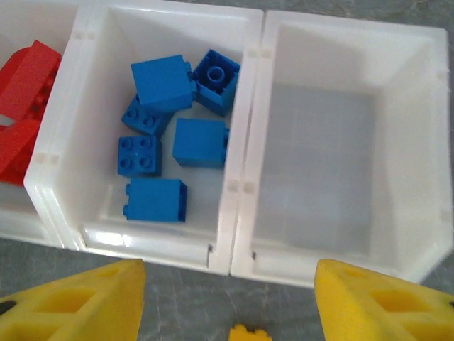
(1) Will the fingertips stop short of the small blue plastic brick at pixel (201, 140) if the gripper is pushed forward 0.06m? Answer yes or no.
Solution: Yes
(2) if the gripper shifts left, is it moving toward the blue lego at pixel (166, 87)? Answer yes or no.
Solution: Yes
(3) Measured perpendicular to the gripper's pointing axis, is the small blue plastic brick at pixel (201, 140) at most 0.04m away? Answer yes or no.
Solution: Yes
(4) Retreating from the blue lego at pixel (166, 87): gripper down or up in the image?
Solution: down
